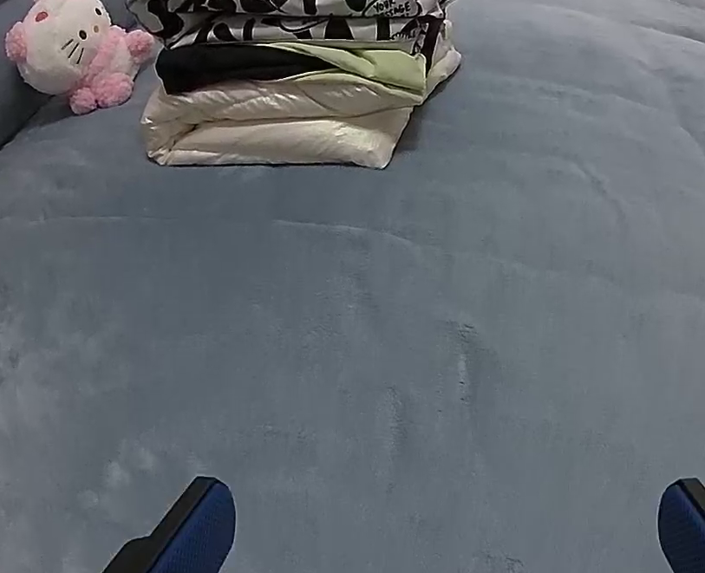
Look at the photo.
1. Need depth of the surface at (292, 237) from the camera.
385mm
2. What distance is the surface at (564, 543) from the camera at?
216mm
3. Order the pink plush toy @ (75, 44) and the bed @ (531, 270) by distance to the camera: which is closest?
the bed
4. How much distance lies between the pink plush toy @ (75, 44) and the bed @ (531, 270), point to point?
678mm
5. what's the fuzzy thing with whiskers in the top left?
a plush toy
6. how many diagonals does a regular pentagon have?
a regular pentagon has five diagonals.
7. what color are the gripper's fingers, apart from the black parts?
blue
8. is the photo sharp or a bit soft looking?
a bit soft
